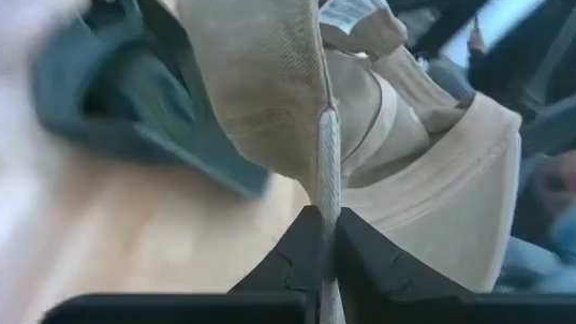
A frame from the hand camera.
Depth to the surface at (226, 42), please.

127 millimeters.

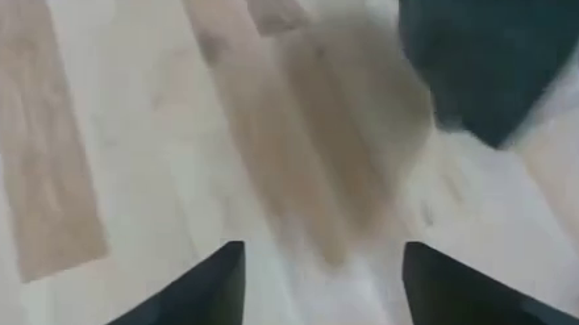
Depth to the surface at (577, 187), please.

282 millimeters.

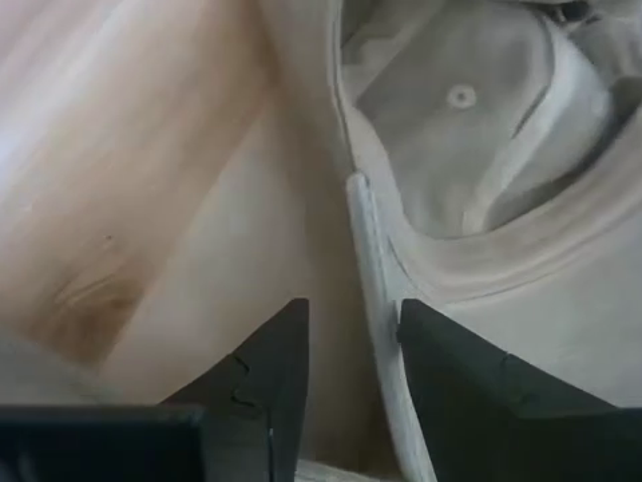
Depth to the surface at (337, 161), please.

131 millimeters.

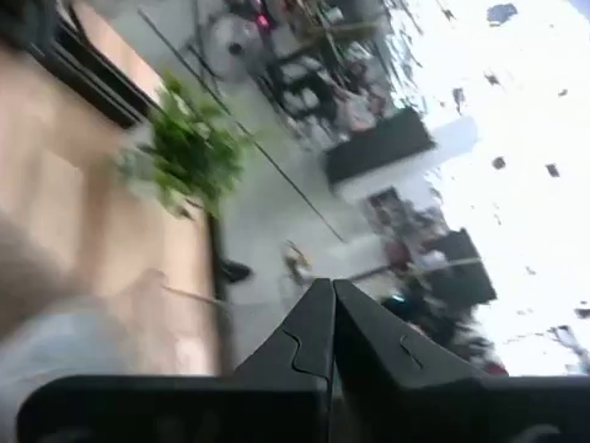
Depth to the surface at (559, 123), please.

3633 millimeters.

